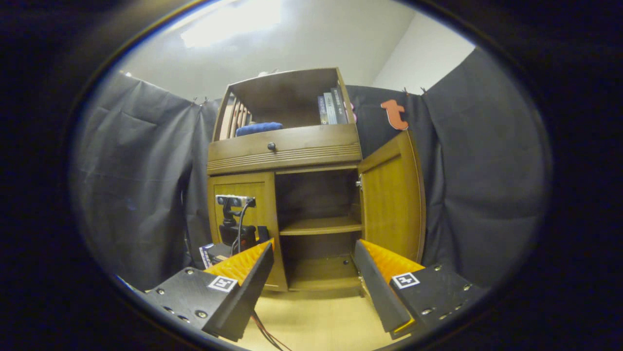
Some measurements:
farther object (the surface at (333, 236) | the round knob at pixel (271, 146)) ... surface at (333, 236)
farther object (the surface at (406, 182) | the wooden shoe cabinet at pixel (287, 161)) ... wooden shoe cabinet at pixel (287, 161)
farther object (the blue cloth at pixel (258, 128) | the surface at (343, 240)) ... surface at (343, 240)
